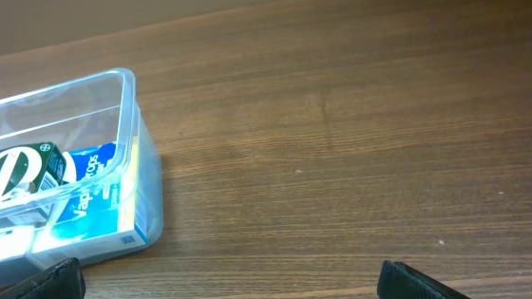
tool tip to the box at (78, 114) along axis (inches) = 8.1
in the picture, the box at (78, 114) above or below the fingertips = above
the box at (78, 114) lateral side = left
